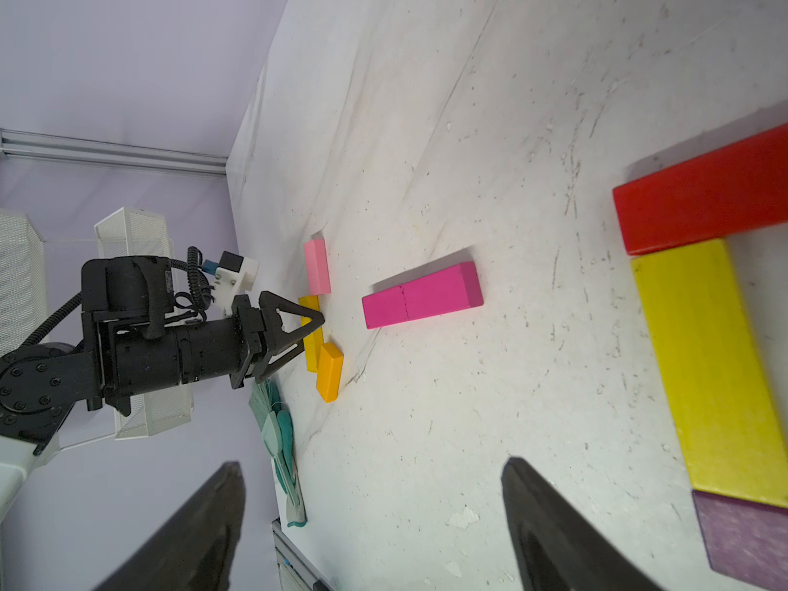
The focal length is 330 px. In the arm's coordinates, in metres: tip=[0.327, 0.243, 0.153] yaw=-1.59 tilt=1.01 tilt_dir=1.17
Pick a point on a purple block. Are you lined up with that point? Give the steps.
Purple block: pixel (758, 555)
Going straight down, the gripper lands at: (592, 373)
Offset right in the image ≈ 0.063 m
Offset up in the image ≈ -0.042 m
Image right, in the arm's axes = (cos(yaw), sin(yaw)) = (cos(-1.59), sin(-1.59)) = (-0.019, -1.000)
Image up, in the arm's axes = (-sin(yaw), cos(yaw)) = (1.000, -0.019)
Move = offset right × image right + offset up × image up = 0.063 × (-0.019, -1.000) + (-0.042) × (1.000, -0.019) = (-0.043, -0.062) m
Target = tip + move = (0.327, 0.243) + (-0.043, -0.062) = (0.284, 0.181) m
Distance to move = √((-0.043)² + (-0.062)²) = 0.075 m
Lined up (within 0.02 m)? 0.075 ≥ 0.02, so no
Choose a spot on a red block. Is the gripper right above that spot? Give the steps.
Red block: pixel (699, 208)
Going straight down, the gripper lands at: (592, 373)
Offset right in the image ≈ 0.036 m
Offset up in the image ≈ 0.075 m
Image right, in the arm's axes = (cos(yaw), sin(yaw)) = (cos(-1.59), sin(-1.59)) = (-0.019, -1.000)
Image up, in the arm's axes = (-sin(yaw), cos(yaw)) = (1.000, -0.019)
Move = offset right × image right + offset up × image up = 0.036 × (-0.019, -1.000) + 0.075 × (1.000, -0.019) = (0.074, -0.037) m
Target = tip + move = (0.327, 0.243) + (0.074, -0.037) = (0.401, 0.206) m
Distance to move = √(0.074² + (-0.037)²) = 0.083 m
Lined up (within 0.02 m)? 0.083 ≥ 0.02, so no
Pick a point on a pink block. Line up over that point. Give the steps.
Pink block: pixel (314, 249)
Going straight down, the gripper lands at: (592, 373)
Offset right in the image ≈ -0.286 m
Offset up in the image ≈ 0.052 m
Image right, in the arm's axes = (cos(yaw), sin(yaw)) = (cos(-1.59), sin(-1.59)) = (-0.019, -1.000)
Image up, in the arm's axes = (-sin(yaw), cos(yaw)) = (1.000, -0.019)
Move = offset right × image right + offset up × image up = -0.286 × (-0.019, -1.000) + 0.052 × (1.000, -0.019) = (0.057, 0.285) m
Target = tip + move = (0.327, 0.243) + (0.057, 0.285) = (0.384, 0.528) m
Distance to move = √(0.057² + 0.285²) = 0.291 m
Lined up already (within 0.02 m)? 0.291 ≥ 0.02, so no
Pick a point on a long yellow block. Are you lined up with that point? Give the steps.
Long yellow block: pixel (311, 302)
Going straight down, the gripper lands at: (592, 373)
Offset right in the image ≈ -0.314 m
Offset up in the image ≈ -0.012 m (measured in the arm's xy plane; from this camera angle, the point appears above the landing spot)
Image right, in the arm's axes = (cos(yaw), sin(yaw)) = (cos(-1.59), sin(-1.59)) = (-0.019, -1.000)
Image up, in the arm's axes = (-sin(yaw), cos(yaw)) = (1.000, -0.019)
Move = offset right × image right + offset up × image up = -0.314 × (-0.019, -1.000) + (-0.012) × (1.000, -0.019) = (-0.006, 0.314) m
Target = tip + move = (0.327, 0.243) + (-0.006, 0.314) = (0.321, 0.557) m
Distance to move = √((-0.006)² + 0.314²) = 0.314 m
Lined up (within 0.02 m)? 0.314 ≥ 0.02, so no
